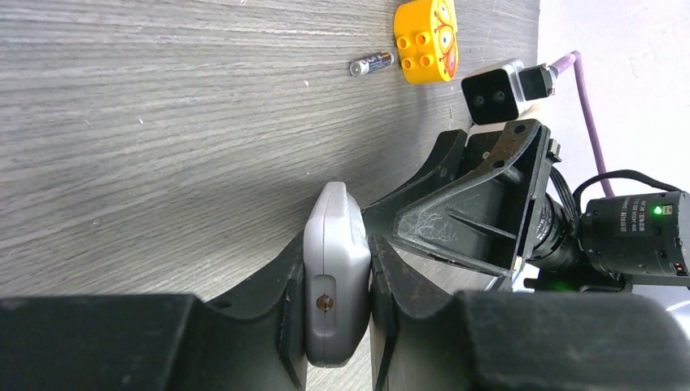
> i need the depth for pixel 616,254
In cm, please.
It's roughly 24 cm from the lens.
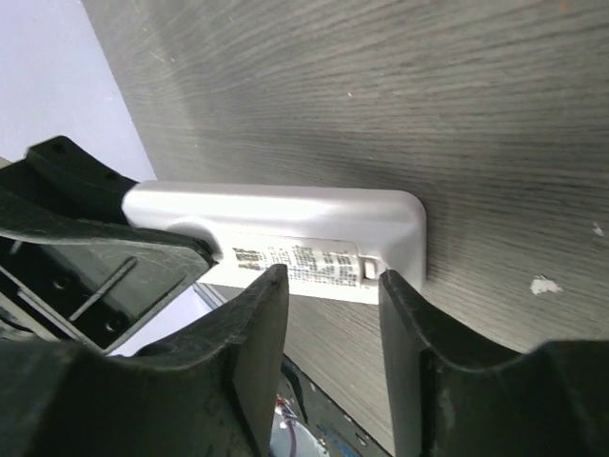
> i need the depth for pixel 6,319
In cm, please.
It's roughly 23 cm from the lens.
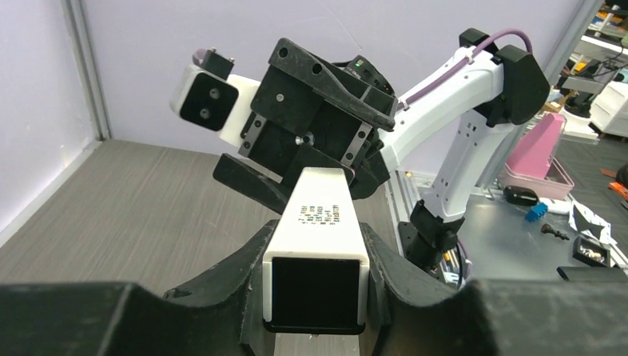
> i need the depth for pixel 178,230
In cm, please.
It's roughly 67 cm from the lens.
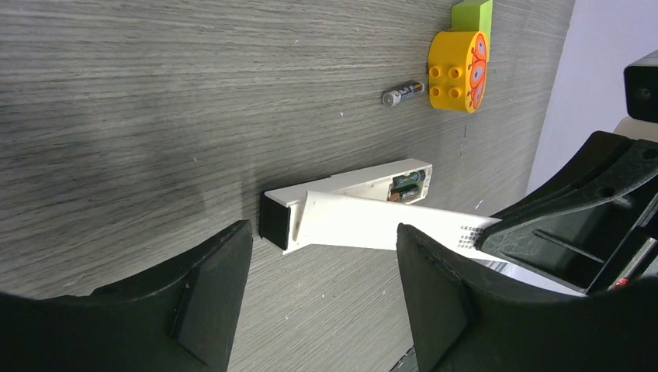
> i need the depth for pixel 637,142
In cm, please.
It's roughly 20 cm from the lens.
